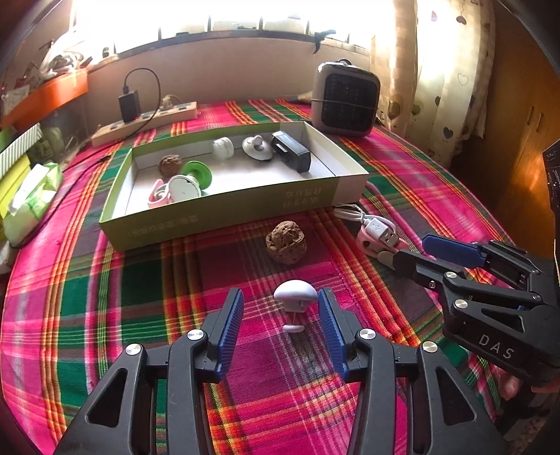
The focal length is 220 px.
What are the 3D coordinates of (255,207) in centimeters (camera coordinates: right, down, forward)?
(-1.9, -2.5, 17.0)

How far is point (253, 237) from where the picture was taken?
0.173 metres

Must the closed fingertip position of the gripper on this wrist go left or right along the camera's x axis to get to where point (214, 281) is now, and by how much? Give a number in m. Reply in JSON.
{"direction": "left", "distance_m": 0.046}

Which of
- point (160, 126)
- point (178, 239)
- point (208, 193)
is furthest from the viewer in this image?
point (160, 126)

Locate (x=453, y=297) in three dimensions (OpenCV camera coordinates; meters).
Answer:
(0.088, 0.030, 0.080)

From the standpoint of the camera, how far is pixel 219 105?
0.457m

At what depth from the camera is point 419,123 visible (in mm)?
640

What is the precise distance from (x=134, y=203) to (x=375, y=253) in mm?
237

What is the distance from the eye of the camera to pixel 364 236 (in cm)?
16.2

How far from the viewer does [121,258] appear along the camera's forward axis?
146 mm

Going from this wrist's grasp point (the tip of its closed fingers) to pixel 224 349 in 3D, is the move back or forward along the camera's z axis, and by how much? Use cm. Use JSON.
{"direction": "back", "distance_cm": 5.7}

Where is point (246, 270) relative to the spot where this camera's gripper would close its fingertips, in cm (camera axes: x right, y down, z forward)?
(-2.3, -1.2, 2.2)

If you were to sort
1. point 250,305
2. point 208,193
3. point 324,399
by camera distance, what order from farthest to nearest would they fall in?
point 208,193 > point 250,305 > point 324,399

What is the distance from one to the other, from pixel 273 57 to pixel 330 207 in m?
0.533

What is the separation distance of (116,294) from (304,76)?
67.3cm

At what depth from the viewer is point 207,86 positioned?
45.8cm

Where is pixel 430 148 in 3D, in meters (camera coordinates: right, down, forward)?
(0.655, -0.388, 0.712)

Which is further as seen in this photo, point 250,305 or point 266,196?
point 266,196

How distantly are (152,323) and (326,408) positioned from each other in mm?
120

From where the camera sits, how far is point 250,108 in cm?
44.2

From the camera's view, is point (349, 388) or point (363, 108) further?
point (363, 108)

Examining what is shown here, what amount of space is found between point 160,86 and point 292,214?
557mm

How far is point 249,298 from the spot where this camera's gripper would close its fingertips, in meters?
0.022

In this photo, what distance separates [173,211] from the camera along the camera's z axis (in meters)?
0.142

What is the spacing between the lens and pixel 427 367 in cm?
5.1

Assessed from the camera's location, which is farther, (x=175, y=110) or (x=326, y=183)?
(x=175, y=110)

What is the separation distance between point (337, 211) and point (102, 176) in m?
0.320
